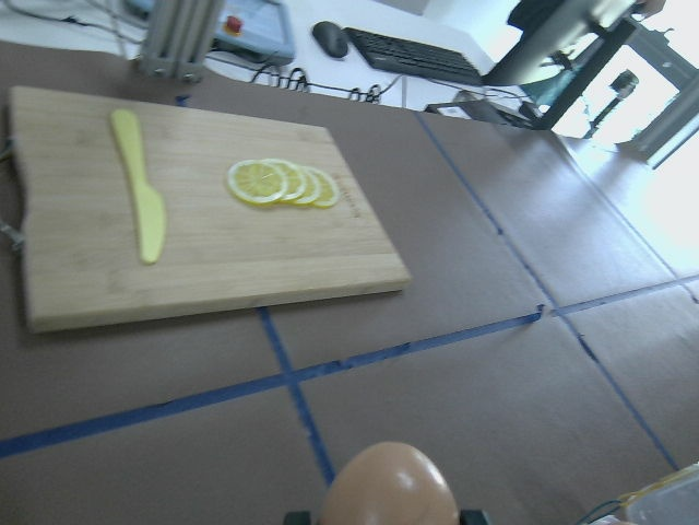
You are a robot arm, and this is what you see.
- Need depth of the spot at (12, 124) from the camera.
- around 40.6 centimeters
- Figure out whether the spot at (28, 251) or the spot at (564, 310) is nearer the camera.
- the spot at (28, 251)
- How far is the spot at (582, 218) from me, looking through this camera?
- around 88.4 centimeters
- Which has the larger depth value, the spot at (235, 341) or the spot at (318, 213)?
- the spot at (318, 213)
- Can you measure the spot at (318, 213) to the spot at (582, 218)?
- around 57.7 centimeters
